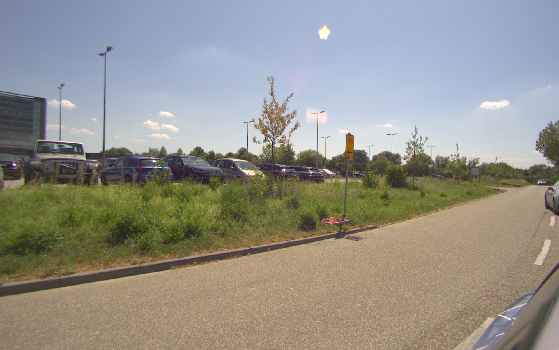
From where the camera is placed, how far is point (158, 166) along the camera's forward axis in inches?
474

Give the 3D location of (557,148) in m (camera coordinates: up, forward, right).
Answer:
(3.72, 49.30, 48.05)

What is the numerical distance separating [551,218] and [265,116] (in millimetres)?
11166

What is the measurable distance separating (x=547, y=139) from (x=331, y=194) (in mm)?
57515

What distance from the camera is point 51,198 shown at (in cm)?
741

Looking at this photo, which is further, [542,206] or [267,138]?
[542,206]

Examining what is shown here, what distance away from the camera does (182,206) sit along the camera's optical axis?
7.11m

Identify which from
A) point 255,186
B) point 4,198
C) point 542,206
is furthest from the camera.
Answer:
point 542,206

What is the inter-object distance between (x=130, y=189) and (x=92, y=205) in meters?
2.30

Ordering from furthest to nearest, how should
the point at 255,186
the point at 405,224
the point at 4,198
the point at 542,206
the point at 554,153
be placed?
the point at 554,153, the point at 542,206, the point at 255,186, the point at 405,224, the point at 4,198

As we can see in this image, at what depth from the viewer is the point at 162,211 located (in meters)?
7.22

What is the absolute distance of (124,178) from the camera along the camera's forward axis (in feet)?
39.5

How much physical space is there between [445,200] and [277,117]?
10.9 metres

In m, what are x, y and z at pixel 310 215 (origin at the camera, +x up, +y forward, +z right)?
(-1.10, 7.46, 0.89)

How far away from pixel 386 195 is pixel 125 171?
11857 millimetres

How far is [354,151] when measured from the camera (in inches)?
336

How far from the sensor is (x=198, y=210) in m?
7.60

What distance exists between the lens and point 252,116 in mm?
11550

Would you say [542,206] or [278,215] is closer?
[278,215]

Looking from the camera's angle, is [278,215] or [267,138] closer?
[278,215]

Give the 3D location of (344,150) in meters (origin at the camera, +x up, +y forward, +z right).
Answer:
(0.59, 8.34, 1.99)

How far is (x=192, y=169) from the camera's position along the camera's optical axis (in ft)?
43.9

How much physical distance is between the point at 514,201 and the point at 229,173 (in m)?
17.3
